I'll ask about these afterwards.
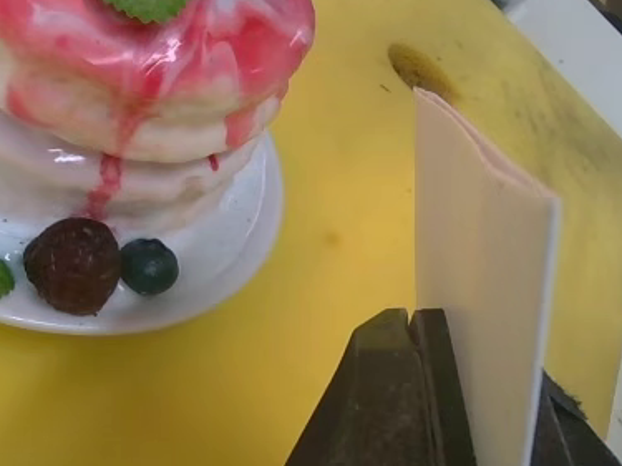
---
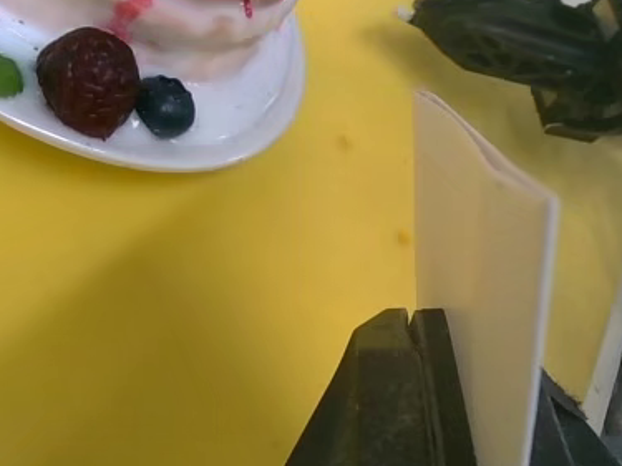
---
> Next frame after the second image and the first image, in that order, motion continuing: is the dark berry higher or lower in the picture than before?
Lower.
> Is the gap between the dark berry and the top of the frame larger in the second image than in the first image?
No.
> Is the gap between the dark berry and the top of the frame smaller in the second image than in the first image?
Yes.
